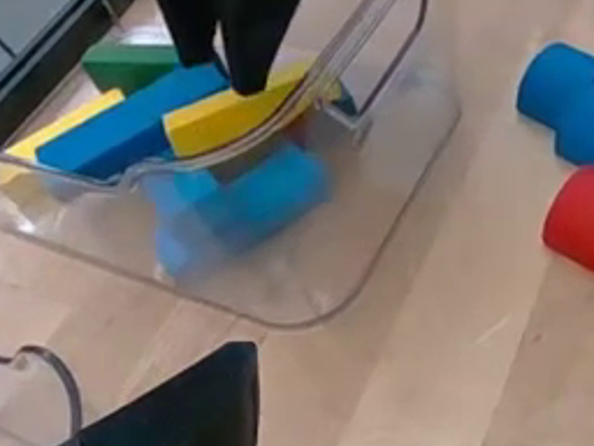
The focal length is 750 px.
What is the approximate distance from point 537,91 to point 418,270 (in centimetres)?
9.4

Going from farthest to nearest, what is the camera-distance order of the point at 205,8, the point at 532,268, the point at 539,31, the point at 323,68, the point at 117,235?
the point at 539,31, the point at 117,235, the point at 205,8, the point at 532,268, the point at 323,68

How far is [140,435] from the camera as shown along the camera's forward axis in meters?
0.077

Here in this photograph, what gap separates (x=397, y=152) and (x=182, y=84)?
0.343 feet

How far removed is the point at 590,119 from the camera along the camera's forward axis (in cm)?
28.8

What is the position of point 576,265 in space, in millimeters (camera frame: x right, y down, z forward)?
(104, 16, 270)

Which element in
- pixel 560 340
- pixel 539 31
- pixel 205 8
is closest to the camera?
pixel 560 340

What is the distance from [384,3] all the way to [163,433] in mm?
188

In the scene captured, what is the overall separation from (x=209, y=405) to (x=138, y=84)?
1.046 ft

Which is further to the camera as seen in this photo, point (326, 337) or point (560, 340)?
point (326, 337)

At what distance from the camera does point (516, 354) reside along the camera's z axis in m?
0.256

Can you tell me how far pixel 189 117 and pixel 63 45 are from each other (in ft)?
0.523

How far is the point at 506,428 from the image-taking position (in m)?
0.239

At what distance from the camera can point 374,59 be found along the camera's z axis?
0.820 feet

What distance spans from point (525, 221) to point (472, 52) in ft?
0.362

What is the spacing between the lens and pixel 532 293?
0.882ft

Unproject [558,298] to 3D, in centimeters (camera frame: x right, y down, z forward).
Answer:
(9.5, 2.7, 26.4)

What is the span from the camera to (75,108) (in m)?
0.427

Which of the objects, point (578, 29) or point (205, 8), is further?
point (578, 29)

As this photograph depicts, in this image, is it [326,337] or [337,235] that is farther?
[337,235]

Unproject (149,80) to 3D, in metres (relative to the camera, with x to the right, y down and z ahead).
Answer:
(-0.071, -0.069, 0.382)

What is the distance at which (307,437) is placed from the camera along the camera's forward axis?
261mm

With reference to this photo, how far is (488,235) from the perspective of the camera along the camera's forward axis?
291 mm
